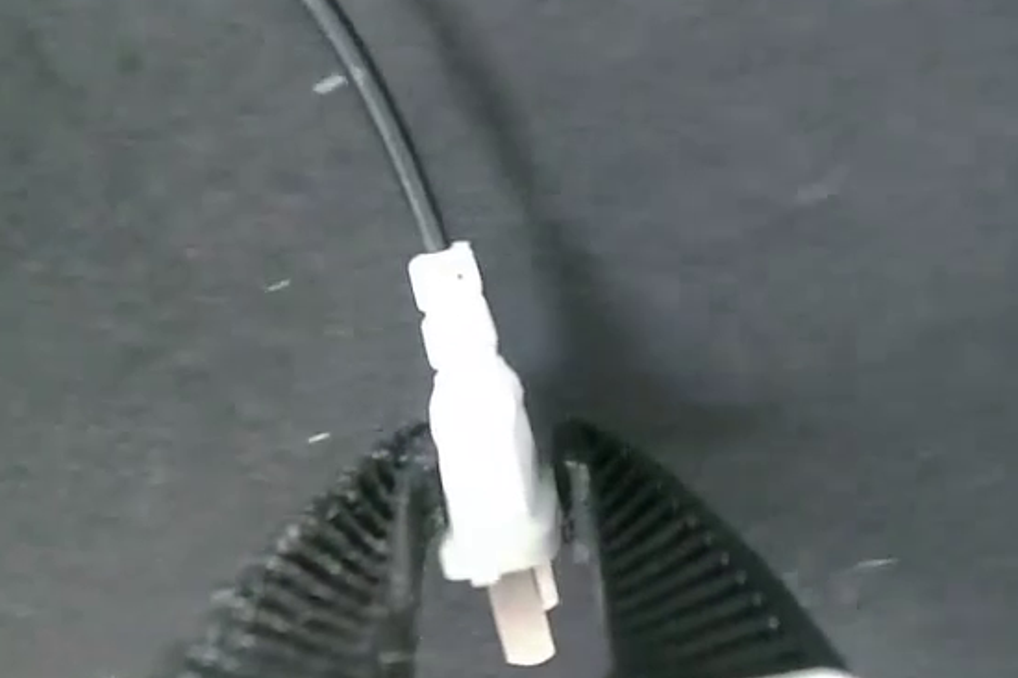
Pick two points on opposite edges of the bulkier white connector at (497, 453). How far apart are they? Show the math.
Real size ≈ 1.3 cm
Endpoints: (439, 460), (535, 449)
Size in the image = √((535 - 439)² + (460 - 449)²) = 97 px
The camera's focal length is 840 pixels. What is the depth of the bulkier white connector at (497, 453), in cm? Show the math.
Distance = focal length × real size / size in the image = 840 × 1.3 / 97 = 11.3 cm
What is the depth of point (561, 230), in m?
0.119
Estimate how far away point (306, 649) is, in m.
0.087
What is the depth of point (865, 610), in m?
0.151
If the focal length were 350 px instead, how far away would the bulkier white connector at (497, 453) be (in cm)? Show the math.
Distance = focal length × real size / size in the image = 350 × 1.3 / 97 = 4.7 cm
